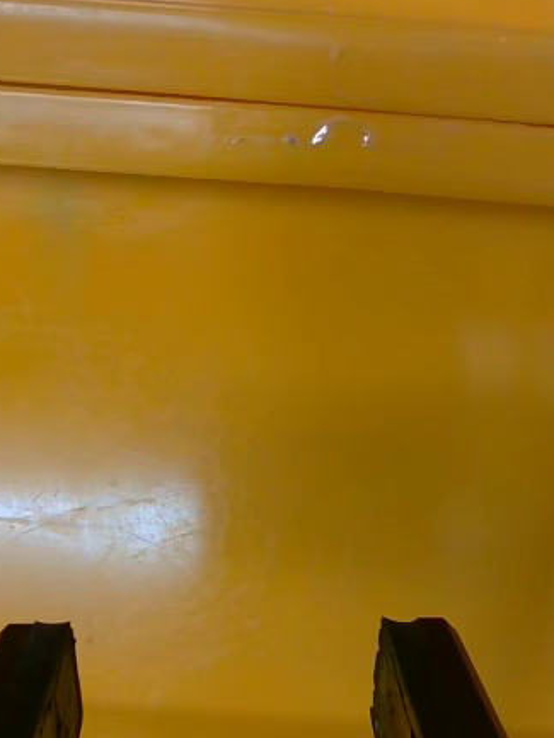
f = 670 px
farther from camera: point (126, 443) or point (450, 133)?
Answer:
point (126, 443)
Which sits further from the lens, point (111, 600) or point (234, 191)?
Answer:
point (111, 600)
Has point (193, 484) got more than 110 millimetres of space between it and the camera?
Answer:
Yes.
